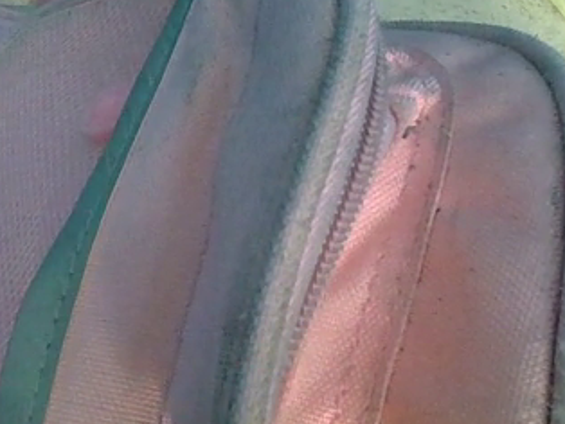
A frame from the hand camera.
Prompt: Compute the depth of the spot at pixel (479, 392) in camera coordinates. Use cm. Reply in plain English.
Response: 10.3cm from the camera.

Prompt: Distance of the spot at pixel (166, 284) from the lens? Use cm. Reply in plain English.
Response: About 12.0cm.

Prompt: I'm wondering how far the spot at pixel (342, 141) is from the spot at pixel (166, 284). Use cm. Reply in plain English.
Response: That's roughly 4.1cm.

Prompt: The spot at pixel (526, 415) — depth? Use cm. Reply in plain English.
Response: Looks like 9.7cm.

